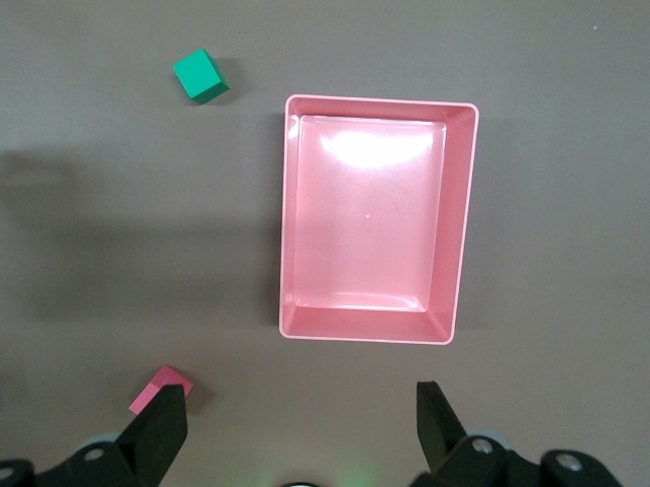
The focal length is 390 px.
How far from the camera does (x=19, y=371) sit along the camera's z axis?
26.15 inches

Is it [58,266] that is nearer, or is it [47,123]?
[47,123]

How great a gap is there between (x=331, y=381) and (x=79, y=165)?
20.79 inches

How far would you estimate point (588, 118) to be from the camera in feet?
1.90

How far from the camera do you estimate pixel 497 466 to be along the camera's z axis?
0.10m

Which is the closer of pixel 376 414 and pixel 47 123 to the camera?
pixel 47 123

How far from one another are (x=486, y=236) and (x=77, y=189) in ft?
2.10

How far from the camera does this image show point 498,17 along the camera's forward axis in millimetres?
552

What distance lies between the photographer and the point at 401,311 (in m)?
0.64

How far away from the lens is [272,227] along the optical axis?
2.015ft

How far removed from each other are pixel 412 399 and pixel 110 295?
0.53 metres

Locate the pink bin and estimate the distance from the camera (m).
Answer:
(376, 219), 0.610 m

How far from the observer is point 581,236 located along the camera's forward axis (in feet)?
2.02

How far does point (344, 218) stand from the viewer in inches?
24.04

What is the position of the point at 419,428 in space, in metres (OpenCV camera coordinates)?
(0.034, 0.067, 0.143)

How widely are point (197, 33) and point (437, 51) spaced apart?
34.5 centimetres

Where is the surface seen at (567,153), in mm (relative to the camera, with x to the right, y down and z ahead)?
(363, -138, 589)
